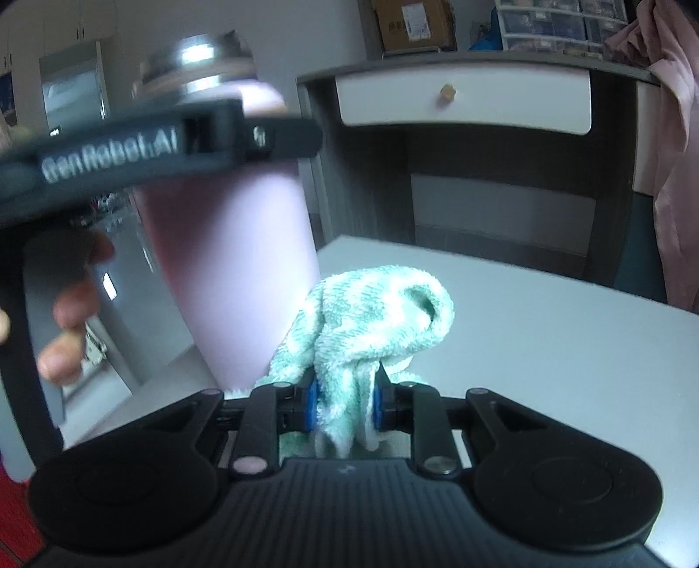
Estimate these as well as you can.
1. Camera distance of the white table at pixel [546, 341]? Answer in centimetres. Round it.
approximately 20 cm
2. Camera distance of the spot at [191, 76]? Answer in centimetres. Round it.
approximately 10 cm
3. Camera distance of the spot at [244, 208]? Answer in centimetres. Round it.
approximately 12 cm
